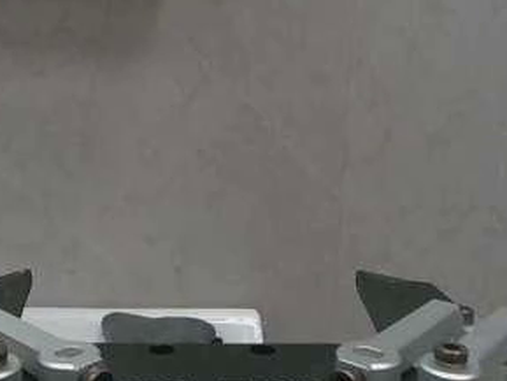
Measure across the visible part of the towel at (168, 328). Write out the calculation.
True size ~ 10.5 cm
Edges: (100, 326), (216, 331)
Size in the image = sqrt((216 - 100)**2 + (331 - 326)**2) = 116 px
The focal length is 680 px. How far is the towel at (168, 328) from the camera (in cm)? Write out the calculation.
Distance = focal length * true size / size in the image = 680 * 10.5 / 116 = 61.6 cm
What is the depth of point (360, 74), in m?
0.641
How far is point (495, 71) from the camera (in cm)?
64.7
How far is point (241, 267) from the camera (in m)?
0.665
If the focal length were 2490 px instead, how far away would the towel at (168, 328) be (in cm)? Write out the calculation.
Distance = focal length * true size / size in the image = 2490 * 10.5 / 116 = 225.4 cm
